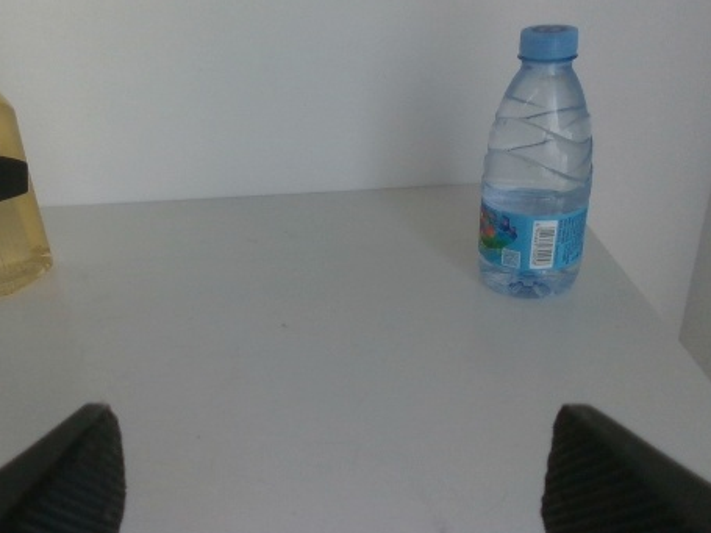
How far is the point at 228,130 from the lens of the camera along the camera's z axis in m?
0.611

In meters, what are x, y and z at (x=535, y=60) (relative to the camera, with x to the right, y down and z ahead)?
(0.102, -0.118, 0.413)

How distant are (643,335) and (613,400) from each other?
0.073 meters

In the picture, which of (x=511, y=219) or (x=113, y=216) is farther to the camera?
(x=113, y=216)

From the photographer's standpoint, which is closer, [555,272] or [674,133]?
[555,272]

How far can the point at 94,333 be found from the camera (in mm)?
450

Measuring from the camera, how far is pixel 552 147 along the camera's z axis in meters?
0.426

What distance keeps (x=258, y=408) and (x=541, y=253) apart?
198mm

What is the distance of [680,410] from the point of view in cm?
38.3

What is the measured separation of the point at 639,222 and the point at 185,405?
46.4cm

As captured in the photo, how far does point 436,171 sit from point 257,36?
198 millimetres

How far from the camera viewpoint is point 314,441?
0.361 m

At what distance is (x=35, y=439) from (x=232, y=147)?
0.330 meters

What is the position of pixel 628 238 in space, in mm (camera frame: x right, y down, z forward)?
(250, -26, 673)

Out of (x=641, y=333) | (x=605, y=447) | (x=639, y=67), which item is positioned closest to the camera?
(x=605, y=447)

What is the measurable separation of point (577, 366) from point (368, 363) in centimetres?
11.9

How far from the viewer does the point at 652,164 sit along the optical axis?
2.100 ft

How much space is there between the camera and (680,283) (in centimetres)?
69.9

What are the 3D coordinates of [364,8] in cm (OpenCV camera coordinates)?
(0.7, -20.6, 56.8)

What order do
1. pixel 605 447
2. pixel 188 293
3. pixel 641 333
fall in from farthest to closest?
pixel 188 293 > pixel 641 333 > pixel 605 447

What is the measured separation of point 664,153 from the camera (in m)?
0.636

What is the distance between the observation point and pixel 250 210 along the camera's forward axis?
61.8cm

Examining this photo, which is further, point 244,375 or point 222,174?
point 222,174
